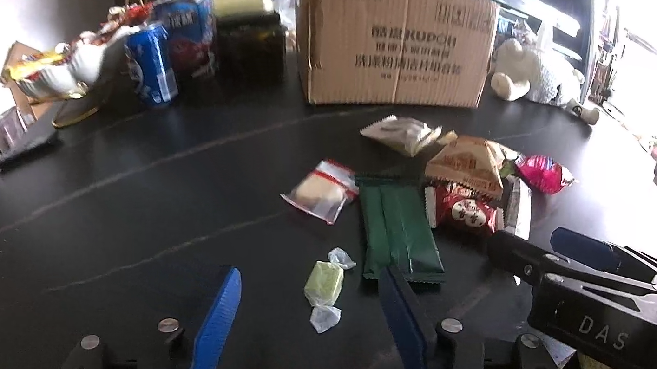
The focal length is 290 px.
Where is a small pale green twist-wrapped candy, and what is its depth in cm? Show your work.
Position in the image: (326, 276)
Edges: (307, 280), (340, 290)
Span in the image = √((340 − 307)² + (290 − 280)²) = 34 px
True span ≈ 2.0 cm
Depth = focal length × true span / span in the image = 290 × 2.0 / 34 = 17.1 cm
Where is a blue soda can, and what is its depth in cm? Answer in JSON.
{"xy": [146, 48], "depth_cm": 26.6}
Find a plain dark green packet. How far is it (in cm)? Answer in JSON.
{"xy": [396, 226], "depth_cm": 18.2}
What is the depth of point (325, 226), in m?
0.195
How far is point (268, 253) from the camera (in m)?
0.179
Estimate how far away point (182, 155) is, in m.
0.253
